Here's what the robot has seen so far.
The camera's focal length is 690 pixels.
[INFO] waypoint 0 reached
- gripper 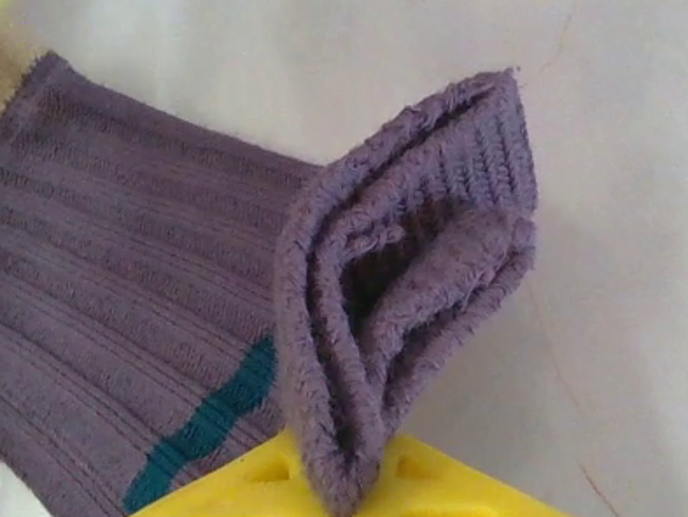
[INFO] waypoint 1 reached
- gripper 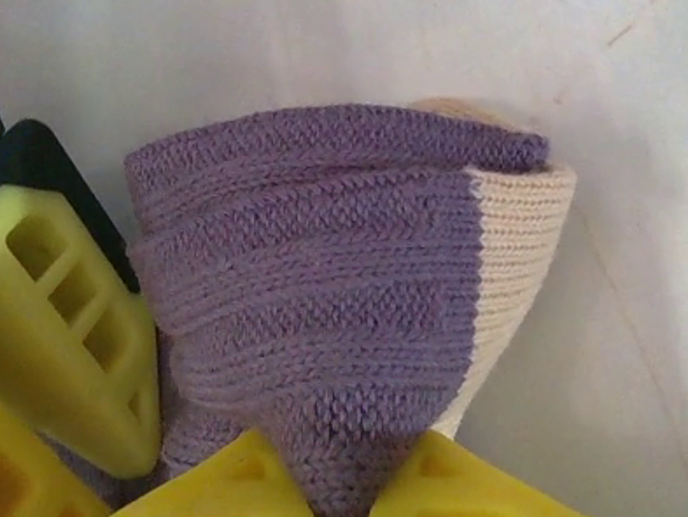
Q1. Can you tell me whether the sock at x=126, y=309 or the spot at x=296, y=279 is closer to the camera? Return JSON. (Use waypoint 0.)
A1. {"result": "spot at x=296, y=279"}

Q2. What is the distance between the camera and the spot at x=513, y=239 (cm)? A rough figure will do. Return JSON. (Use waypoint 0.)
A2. {"result_cm": 10}

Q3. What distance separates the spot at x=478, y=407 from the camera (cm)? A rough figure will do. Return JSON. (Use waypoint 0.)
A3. {"result_cm": 13}

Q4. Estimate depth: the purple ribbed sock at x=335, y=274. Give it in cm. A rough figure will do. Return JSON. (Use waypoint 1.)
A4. {"result_cm": 9}

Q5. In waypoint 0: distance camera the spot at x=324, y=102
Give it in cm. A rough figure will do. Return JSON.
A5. {"result_cm": 18}

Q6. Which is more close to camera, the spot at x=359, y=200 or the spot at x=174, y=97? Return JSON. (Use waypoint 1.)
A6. {"result": "spot at x=359, y=200"}

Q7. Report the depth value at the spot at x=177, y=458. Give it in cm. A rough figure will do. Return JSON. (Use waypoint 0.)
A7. {"result_cm": 14}

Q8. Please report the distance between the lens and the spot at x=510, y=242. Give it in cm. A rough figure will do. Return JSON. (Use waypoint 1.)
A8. {"result_cm": 9}

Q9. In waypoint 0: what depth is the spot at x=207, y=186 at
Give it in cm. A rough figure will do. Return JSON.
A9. {"result_cm": 17}

